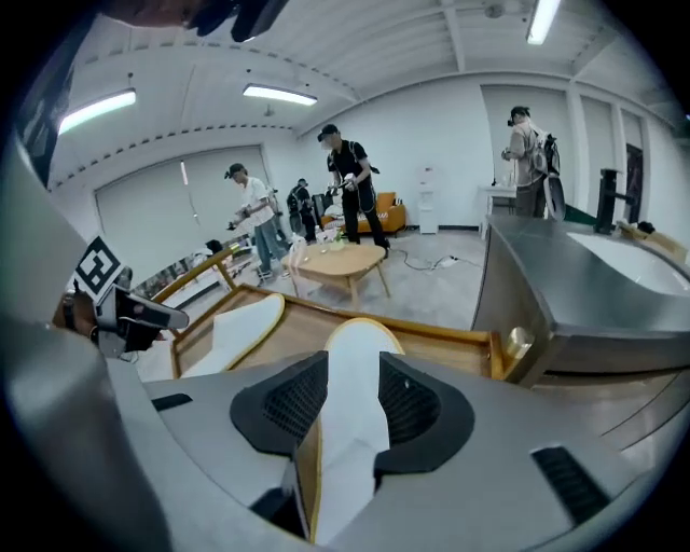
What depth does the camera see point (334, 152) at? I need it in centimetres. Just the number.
150.9
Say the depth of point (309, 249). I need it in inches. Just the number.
60.3
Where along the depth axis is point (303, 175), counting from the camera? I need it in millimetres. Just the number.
3739
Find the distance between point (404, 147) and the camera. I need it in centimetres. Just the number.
237.3
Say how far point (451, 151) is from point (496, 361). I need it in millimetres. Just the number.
3128
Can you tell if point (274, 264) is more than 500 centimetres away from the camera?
no
